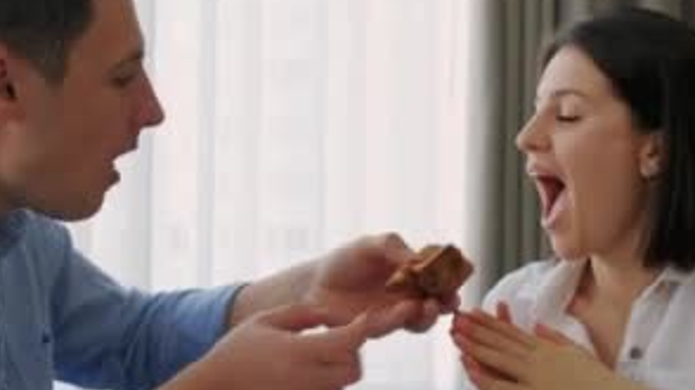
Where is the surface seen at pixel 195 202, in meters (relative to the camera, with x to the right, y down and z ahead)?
(-0.27, 0.01, 2.81)

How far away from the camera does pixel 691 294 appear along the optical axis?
1.93 metres

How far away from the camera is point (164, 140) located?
277cm

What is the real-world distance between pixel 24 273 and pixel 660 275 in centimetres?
78

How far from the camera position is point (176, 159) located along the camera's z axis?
2.80 meters

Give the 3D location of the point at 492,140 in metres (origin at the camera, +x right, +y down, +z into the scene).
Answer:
(0.30, -0.11, 3.27)

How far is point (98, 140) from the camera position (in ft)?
5.00

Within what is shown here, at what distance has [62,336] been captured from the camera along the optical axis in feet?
6.16

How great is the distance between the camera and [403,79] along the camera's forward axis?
3.22 meters

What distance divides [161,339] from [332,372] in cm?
49

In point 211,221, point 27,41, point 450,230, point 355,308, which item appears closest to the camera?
point 27,41

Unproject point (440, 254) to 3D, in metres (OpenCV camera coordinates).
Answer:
(0.11, 0.07, 1.80)

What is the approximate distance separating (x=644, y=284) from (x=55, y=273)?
2.39ft

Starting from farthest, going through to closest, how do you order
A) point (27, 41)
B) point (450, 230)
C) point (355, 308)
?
point (450, 230)
point (355, 308)
point (27, 41)

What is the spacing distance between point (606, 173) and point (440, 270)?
289 millimetres

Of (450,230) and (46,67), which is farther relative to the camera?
(450,230)

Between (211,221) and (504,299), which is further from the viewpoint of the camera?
(211,221)

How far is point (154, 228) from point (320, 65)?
0.50m

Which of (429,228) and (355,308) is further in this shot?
(429,228)

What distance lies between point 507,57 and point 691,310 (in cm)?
145

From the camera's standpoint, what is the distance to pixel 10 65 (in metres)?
1.47

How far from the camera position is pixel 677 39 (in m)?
1.97

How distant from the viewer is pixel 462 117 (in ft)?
10.9
